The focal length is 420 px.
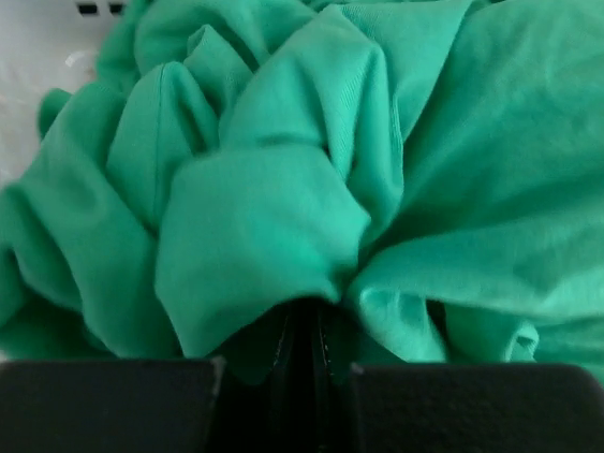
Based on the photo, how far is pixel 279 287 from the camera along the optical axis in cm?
8.9

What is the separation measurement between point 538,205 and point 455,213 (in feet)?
0.06

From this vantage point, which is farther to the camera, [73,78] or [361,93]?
[73,78]

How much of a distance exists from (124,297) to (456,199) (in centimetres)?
8.7

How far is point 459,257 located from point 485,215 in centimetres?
1.4

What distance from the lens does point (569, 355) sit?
117mm

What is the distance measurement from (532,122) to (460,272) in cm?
4.0

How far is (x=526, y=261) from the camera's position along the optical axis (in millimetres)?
95

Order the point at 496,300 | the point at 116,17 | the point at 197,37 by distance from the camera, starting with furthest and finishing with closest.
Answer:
the point at 116,17 → the point at 197,37 → the point at 496,300

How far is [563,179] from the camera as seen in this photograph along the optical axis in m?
0.10

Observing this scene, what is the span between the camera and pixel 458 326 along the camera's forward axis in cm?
11.1

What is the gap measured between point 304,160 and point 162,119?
41mm

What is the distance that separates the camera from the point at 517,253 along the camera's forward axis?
0.10 m

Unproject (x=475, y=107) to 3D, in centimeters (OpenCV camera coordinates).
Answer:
(4.2, -2.9, 10.1)

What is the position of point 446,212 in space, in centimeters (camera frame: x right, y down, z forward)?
(3.7, -0.4, 10.8)

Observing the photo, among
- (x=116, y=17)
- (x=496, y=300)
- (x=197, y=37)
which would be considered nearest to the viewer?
(x=496, y=300)

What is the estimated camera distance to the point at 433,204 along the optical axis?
0.11 meters

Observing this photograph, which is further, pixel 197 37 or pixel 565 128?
pixel 197 37

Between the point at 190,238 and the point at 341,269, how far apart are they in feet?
0.11

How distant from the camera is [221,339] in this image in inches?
3.78

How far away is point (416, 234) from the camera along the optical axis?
11.4 cm

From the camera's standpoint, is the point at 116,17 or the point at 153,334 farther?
the point at 116,17

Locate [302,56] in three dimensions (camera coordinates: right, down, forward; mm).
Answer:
(0, -39, 98)
